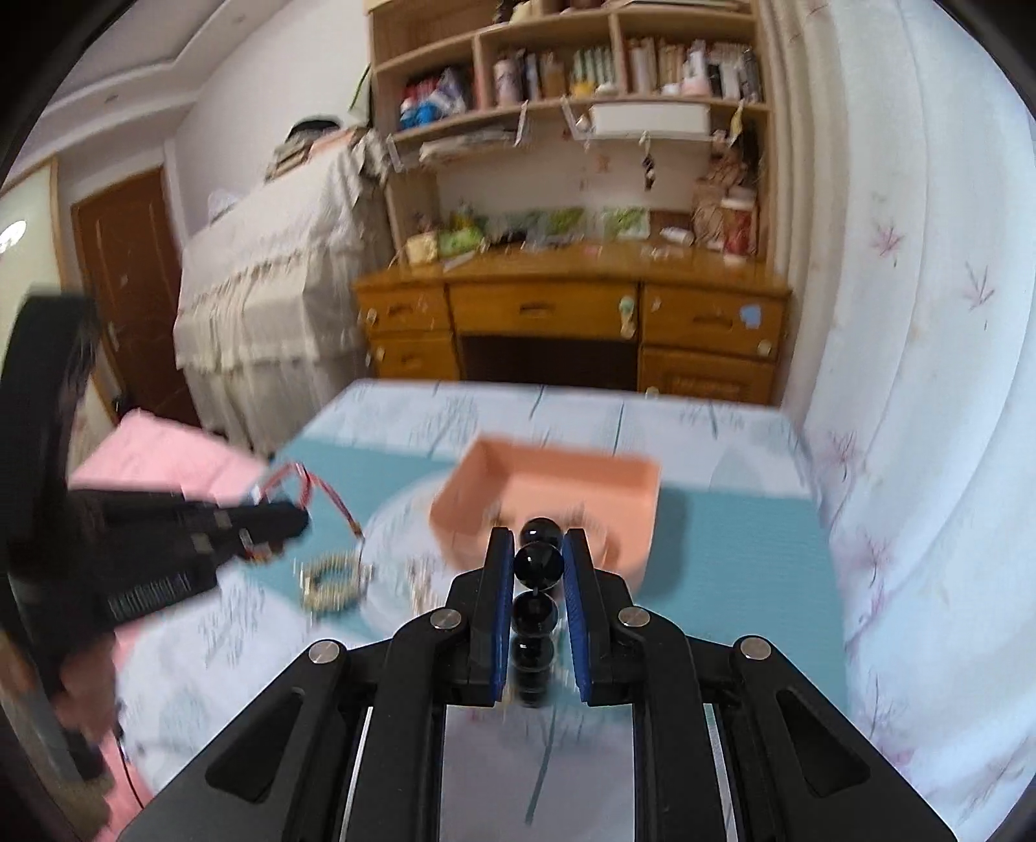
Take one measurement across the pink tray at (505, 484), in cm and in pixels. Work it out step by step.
Real size ≈ 19.7 cm
Opposite edges: (435, 498), (652, 527)
Size in the image = √((652 - 435)² + (527 - 498)²) = 219 px
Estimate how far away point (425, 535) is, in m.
0.37
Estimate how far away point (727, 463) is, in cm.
40.4
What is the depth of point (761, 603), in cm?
26.8
